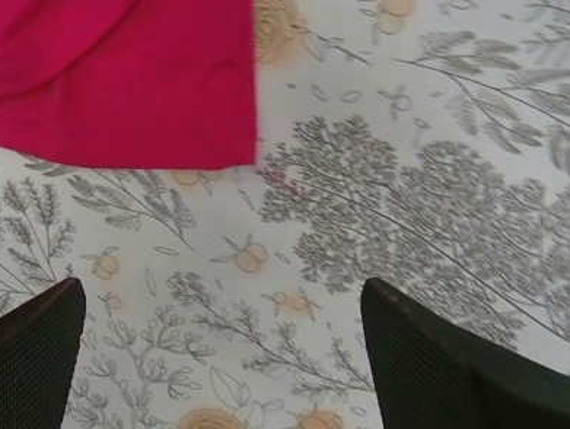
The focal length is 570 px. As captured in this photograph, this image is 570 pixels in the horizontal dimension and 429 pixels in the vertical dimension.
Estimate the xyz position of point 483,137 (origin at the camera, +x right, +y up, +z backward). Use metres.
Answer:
(0.075, 0.029, -0.227)

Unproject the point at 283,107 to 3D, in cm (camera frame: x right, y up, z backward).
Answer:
(-0.1, 4.3, -22.9)

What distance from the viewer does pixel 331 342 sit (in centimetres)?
26.5

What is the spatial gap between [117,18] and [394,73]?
108 millimetres

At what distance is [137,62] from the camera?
22.4cm

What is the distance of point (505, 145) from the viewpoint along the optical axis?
0.745 ft

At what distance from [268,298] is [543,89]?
138 mm

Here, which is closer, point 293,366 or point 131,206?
point 131,206

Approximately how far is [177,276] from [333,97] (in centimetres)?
10.6

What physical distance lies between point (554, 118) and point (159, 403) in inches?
8.64

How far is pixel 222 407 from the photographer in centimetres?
28.4

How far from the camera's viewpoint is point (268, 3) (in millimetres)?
216

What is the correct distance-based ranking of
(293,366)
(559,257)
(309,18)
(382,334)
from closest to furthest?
(382,334) → (309,18) → (559,257) → (293,366)

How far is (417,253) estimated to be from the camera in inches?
9.67

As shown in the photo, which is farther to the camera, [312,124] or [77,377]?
[77,377]

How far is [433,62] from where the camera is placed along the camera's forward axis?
0.219 meters

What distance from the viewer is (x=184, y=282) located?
26.1 cm

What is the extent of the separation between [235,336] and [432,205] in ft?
0.351

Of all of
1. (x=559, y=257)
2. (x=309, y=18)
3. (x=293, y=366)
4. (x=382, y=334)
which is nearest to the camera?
(x=382, y=334)

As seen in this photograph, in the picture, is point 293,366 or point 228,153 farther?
point 293,366

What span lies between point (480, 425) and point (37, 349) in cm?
8.0

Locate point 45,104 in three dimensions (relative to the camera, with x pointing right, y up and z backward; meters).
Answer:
(-0.100, 0.046, -0.230)

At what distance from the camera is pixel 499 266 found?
9.62 inches
